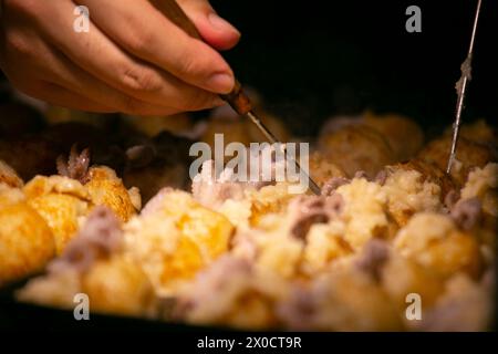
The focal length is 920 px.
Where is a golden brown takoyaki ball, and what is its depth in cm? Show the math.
Pixel: (176, 238)
Edges: (135, 258), (222, 216)
Span in pixels = √((222 − 135)² + (258 − 216)²) = 97 px
Real span ≈ 4.0 cm
Distance = focal length × real span ÷ span in pixels = 920 × 4.0 ÷ 97 = 37.9 cm
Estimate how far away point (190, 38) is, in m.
0.42
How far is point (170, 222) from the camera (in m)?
0.38
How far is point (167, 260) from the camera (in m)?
0.37
